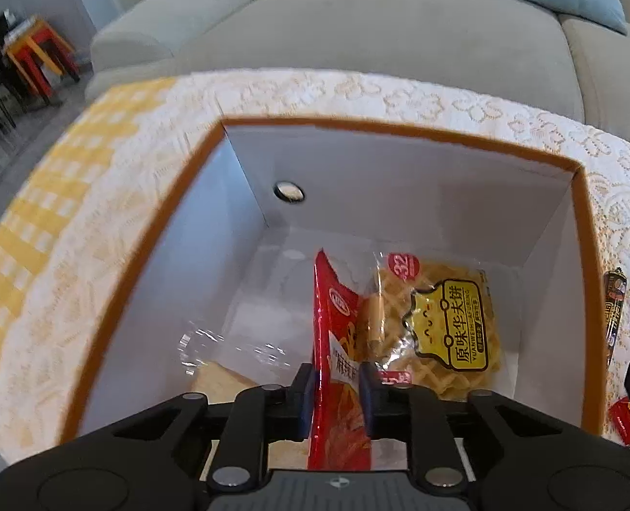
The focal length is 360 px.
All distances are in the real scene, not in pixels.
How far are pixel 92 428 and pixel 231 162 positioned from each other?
0.175 metres

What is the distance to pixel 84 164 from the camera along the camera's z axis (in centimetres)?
43.0

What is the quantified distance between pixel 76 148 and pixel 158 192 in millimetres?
265

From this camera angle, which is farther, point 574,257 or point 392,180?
point 392,180

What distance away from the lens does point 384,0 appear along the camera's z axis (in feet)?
1.756

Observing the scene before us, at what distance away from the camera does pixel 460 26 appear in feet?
1.500

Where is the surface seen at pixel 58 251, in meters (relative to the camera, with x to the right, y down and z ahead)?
(-0.300, -0.011, 0.346)

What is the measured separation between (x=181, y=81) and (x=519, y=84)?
0.485 meters

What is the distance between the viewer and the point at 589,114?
14.07 inches

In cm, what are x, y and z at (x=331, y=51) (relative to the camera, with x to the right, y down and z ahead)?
(2.0, -29.8, 46.6)

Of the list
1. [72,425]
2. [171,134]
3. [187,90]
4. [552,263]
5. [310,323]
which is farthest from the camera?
[187,90]

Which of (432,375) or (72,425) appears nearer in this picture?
(72,425)

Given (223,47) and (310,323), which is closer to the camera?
(310,323)

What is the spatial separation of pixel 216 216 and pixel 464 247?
0.549 feet

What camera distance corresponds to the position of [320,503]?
0.051 metres

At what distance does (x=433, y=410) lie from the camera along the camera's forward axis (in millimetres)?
81

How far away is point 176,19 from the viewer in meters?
0.623

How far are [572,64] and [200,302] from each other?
612 mm

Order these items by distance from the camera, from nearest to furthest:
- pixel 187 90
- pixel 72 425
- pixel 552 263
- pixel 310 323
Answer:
pixel 72 425, pixel 552 263, pixel 310 323, pixel 187 90

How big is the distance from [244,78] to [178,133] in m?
0.124

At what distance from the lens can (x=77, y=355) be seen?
26.8 cm

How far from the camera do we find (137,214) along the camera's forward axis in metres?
0.343

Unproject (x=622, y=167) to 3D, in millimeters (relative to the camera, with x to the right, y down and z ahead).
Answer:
(324, -104, 274)
